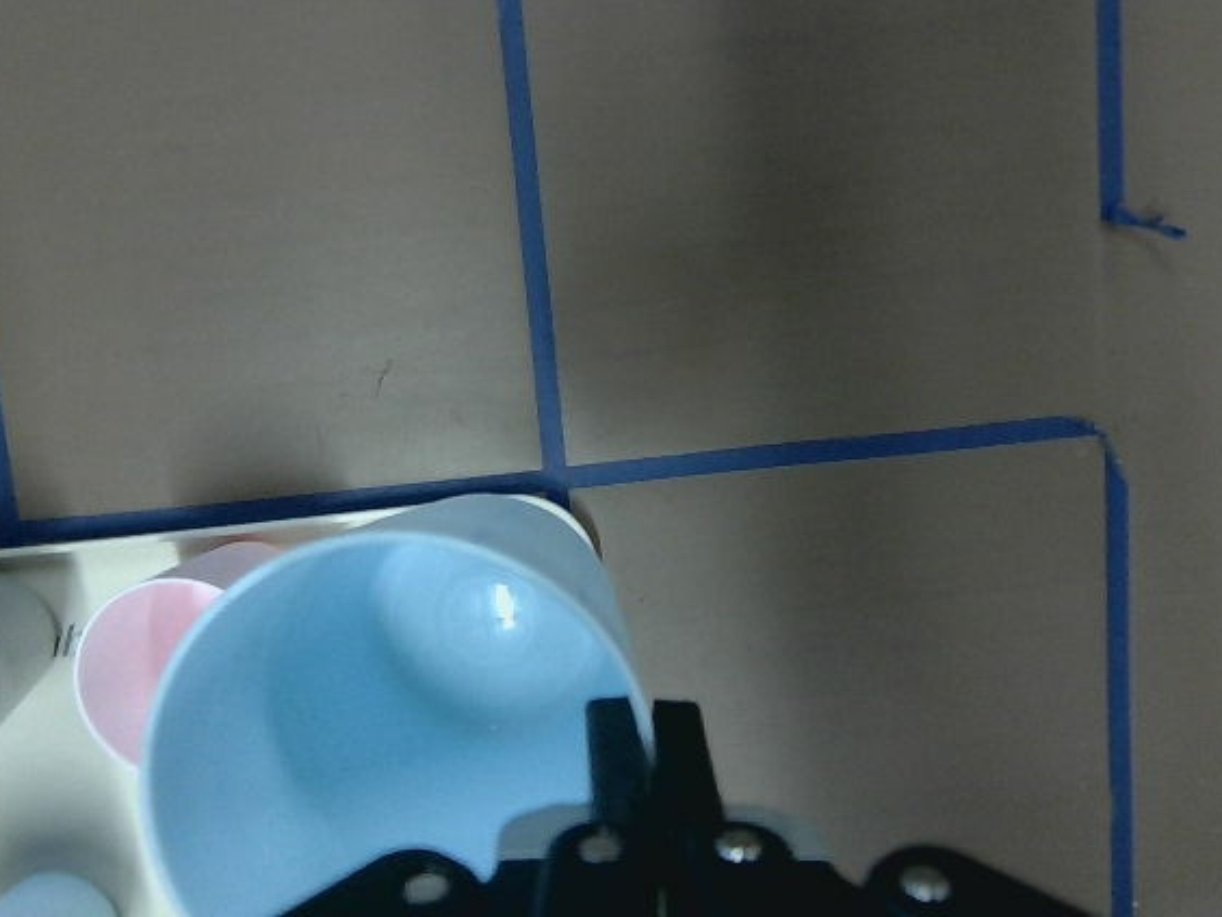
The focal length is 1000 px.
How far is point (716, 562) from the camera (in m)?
0.439
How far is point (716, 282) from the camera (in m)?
0.422
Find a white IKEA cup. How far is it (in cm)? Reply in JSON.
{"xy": [380, 694], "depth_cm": 21.0}
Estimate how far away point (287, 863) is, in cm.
17.0
